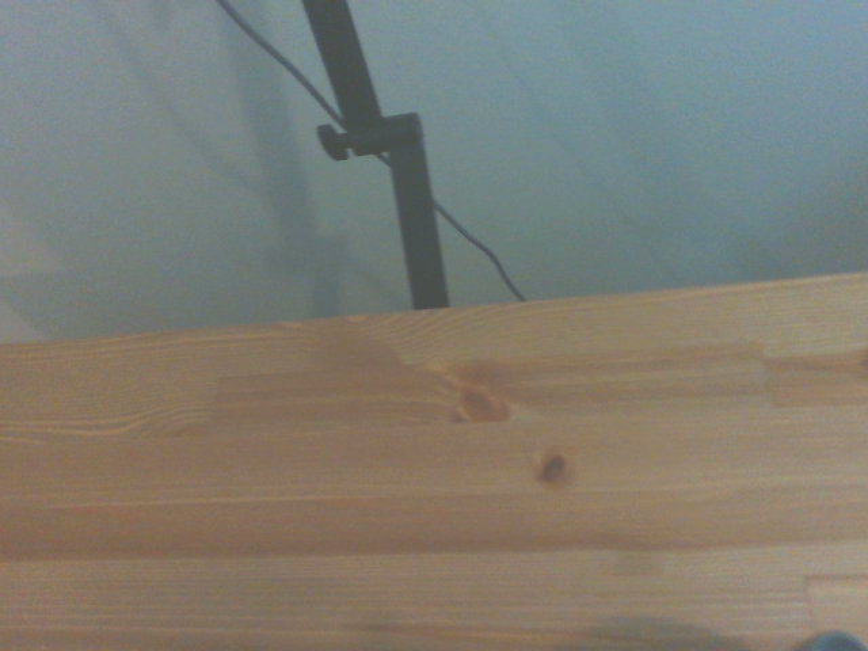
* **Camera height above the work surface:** 18 inches.
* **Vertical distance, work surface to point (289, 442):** 0 inches.
